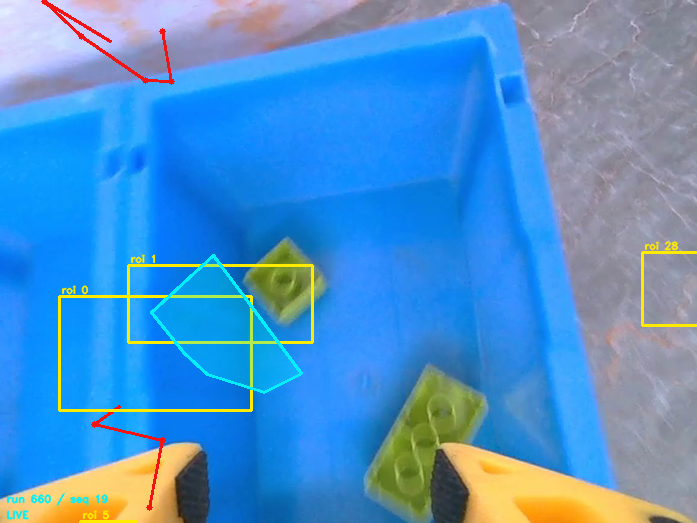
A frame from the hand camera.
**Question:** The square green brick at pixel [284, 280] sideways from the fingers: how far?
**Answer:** Left 1.9 cm.

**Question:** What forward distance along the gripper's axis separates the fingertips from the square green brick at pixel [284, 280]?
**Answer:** 16.4 cm.

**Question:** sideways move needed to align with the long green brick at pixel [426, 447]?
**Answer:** Right 5.0 cm.

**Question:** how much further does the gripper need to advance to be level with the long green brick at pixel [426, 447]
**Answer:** 9.9 cm.

